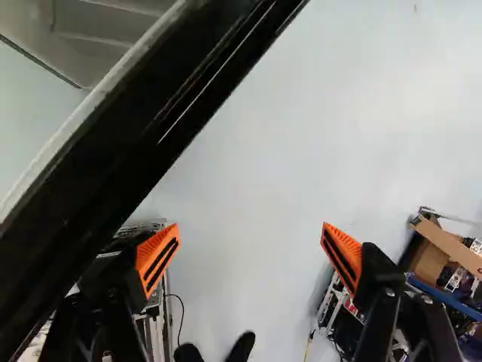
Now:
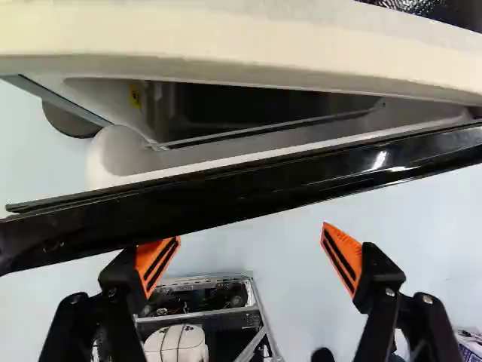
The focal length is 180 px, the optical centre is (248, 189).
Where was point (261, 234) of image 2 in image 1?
[178, 179]
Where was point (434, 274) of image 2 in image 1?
[342, 220]
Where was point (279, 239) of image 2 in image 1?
[199, 186]
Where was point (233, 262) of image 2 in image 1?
[144, 210]
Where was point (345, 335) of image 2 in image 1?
[264, 275]
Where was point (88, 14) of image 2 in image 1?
out of view
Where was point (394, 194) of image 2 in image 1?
[315, 146]
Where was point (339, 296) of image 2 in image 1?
[260, 240]
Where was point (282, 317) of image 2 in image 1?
[203, 264]
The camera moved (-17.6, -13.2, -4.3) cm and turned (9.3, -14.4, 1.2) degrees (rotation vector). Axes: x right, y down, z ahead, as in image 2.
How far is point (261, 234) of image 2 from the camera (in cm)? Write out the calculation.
Same point in image 1: (178, 179)
Lens distortion: small
Corrected for the turn = (178, 179) rotated by (-9.3, 14.4, -1.2) degrees = (226, 209)
Shift in x = 226 − 261 = -35 px
Pixels from centre = 226 − 248 = -22 px
Depth = (focal length × move right − pixels from centre × move ahead) ÷ shift = (180 × (-17.6) − (-22) × (-4.3)) ÷ (-35) = (-3168 − 94.6) ÷ (-35) = -3262.6 ÷ (-35) = 93.2 cm
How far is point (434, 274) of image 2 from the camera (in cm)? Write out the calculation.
Same point in image 1: (342, 220)
Lens distortion: too large to triangulate
Estimated depth ≈ 111.1 cm
